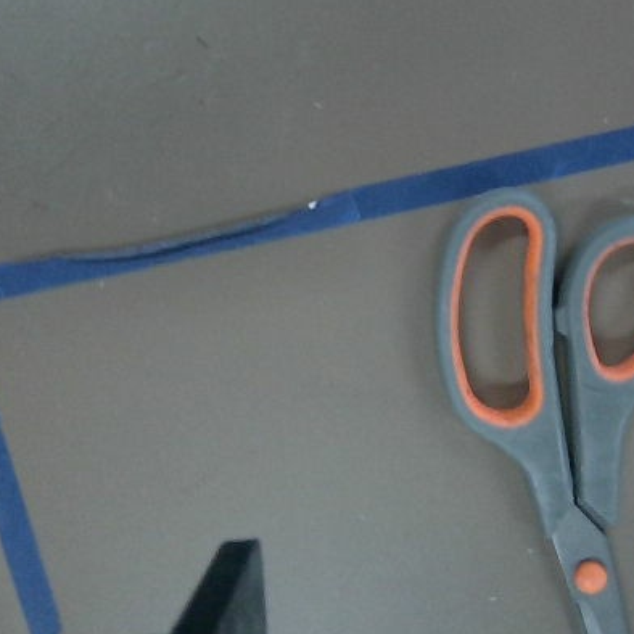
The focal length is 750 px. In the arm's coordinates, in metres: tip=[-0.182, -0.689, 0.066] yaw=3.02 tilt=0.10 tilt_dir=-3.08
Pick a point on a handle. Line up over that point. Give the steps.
Handle: at (525, 430)
Going straight down, the gripper lands at: (451, 455)
Error right in the picture: about 0.020 m
Error up in the picture: about 0.010 m
Picture right, in the arm's axes = (cos(yaw), sin(yaw)) = (cos(3.02), sin(3.02)) = (-0.993, 0.121)
Picture up, in the arm's axes = (-sin(yaw), cos(yaw)) = (-0.121, -0.993)
Move = error right * picture right + error up * picture up = 0.020 * (-0.993, 0.121) + 0.010 * (-0.121, -0.993) = (-0.021, -0.008) m
Goal = tip + move = (-0.182, -0.689) + (-0.021, -0.008) = (-0.203, -0.697) m
Distance to move = sqrt((-0.021)^2 + (-0.008)^2) = 0.022 m
Already lined up (within 0.02 m)? 0.022 >= 0.02, so no
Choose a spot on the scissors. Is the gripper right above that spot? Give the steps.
Scissors: at (575, 491)
Going straight down, the gripper lands at: (451, 455)
Error right in the picture: about 0.037 m
Error up in the picture: about -0.011 m
Picture right, in the arm's axes = (cos(yaw), sin(yaw)) = (cos(3.02), sin(3.02)) = (-0.993, 0.121)
Picture up, in the arm's axes = (-sin(yaw), cos(yaw)) = (-0.121, -0.993)
Move = error right * picture right + error up * picture up = 0.037 * (-0.993, 0.121) + (-0.011) * (-0.121, -0.993) = (-0.035, 0.015) m
Goal = tip + move = (-0.182, -0.689) + (-0.035, 0.015) = (-0.217, -0.674) m
Distance to move = sqrt((-0.035)^2 + 0.015^2) = 0.038 m
Lined up (within 0.02 m)? 0.038 >= 0.02, so no
